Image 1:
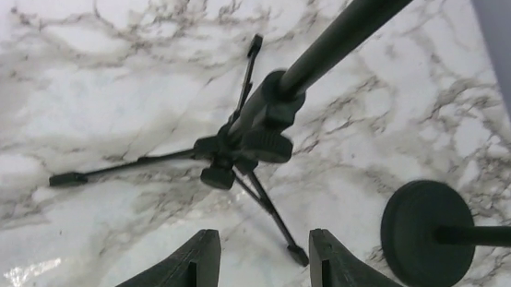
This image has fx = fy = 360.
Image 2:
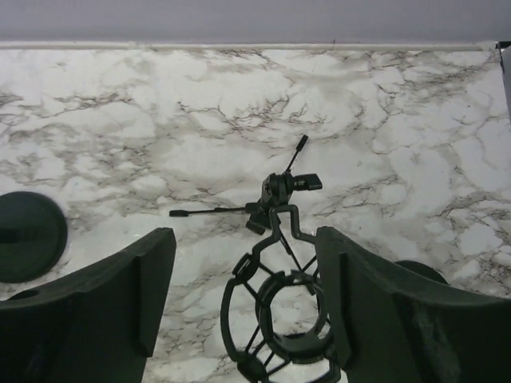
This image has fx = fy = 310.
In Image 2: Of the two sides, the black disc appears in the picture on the left.
